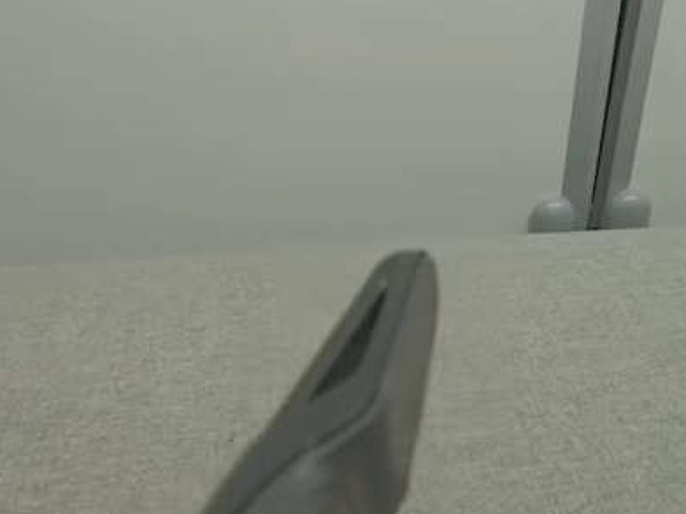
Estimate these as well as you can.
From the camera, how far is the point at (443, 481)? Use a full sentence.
The point at (443, 481) lies at roughly 26 centimetres from the camera.
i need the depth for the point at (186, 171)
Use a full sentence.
The point at (186, 171) lies at roughly 66 centimetres from the camera.
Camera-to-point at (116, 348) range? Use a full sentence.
The z-distance from the camera to the point at (116, 348) is 33 centimetres.
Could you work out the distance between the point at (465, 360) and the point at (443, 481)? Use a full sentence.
The distance separating the point at (465, 360) and the point at (443, 481) is roughly 6 centimetres.
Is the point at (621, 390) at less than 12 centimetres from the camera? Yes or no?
No
